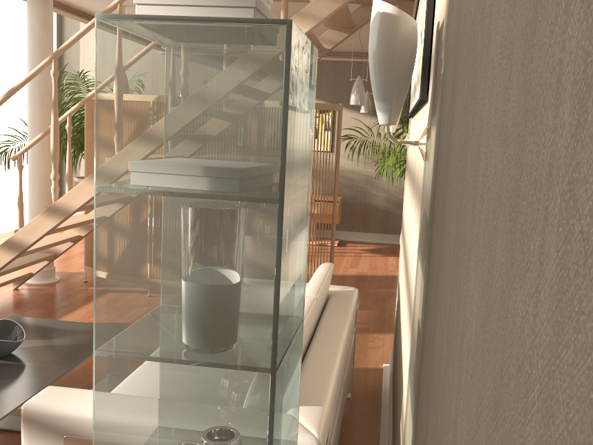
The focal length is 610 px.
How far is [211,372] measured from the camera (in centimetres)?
117

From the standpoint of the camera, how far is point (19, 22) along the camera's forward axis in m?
7.63

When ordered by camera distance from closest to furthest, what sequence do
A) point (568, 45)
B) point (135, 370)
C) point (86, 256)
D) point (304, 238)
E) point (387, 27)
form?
point (568, 45) < point (135, 370) < point (387, 27) < point (304, 238) < point (86, 256)

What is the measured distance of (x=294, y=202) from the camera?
1.21m

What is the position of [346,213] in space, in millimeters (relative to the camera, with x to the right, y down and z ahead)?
(677, -117, 8244)

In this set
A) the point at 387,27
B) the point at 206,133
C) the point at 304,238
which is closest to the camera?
the point at 206,133

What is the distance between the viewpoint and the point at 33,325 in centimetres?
336

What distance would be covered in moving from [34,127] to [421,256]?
4611 millimetres

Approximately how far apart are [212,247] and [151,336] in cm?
21

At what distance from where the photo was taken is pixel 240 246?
3.69 ft

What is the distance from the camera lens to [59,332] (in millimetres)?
3279

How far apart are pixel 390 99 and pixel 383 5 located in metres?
0.20

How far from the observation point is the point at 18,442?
2734 mm

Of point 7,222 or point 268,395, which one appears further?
point 7,222

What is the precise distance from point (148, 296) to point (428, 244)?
544 mm

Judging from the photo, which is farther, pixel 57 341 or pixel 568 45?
pixel 57 341

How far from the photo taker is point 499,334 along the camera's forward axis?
0.42m

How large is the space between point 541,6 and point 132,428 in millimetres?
1104

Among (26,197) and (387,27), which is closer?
(387,27)

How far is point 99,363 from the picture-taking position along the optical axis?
1.20m

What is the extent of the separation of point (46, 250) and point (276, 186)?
4.41 meters

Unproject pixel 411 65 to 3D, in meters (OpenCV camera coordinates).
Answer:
(0.25, -0.35, 1.34)

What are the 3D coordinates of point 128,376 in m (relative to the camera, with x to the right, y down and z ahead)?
(-0.32, 0.30, 1.19)
